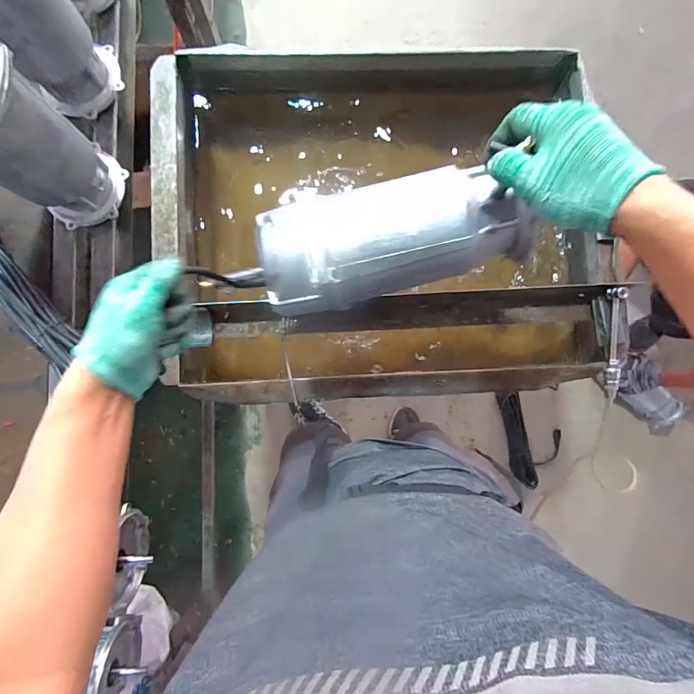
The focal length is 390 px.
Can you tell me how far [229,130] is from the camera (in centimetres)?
74.4

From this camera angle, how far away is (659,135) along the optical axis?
1.661 metres

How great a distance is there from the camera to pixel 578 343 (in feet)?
2.386

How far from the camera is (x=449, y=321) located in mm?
691

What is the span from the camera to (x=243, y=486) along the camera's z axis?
54.92 inches

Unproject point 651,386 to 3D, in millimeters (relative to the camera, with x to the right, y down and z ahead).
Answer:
(1045, 137, 1334)

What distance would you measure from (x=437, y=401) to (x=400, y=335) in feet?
2.743

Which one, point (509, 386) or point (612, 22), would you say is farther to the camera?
point (612, 22)

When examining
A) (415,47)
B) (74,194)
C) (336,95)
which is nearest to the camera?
(74,194)

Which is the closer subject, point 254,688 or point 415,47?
point 254,688

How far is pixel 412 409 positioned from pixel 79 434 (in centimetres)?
119.5

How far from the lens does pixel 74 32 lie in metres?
0.538

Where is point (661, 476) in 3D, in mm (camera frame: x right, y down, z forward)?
(1197, 491, 1477)

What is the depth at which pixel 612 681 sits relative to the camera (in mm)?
187

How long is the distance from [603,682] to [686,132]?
2.129 metres

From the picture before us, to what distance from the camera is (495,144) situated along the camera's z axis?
345 millimetres

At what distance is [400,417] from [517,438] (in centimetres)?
44.3

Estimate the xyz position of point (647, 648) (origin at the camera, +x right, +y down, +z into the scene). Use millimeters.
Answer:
(154, 155, 199)

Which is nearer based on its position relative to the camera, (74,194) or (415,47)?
(74,194)

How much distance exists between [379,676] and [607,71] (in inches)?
98.96

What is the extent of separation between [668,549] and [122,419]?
1898 millimetres

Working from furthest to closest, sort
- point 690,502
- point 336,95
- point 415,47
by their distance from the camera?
point 415,47
point 690,502
point 336,95

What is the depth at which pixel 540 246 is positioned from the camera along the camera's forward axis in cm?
72.7
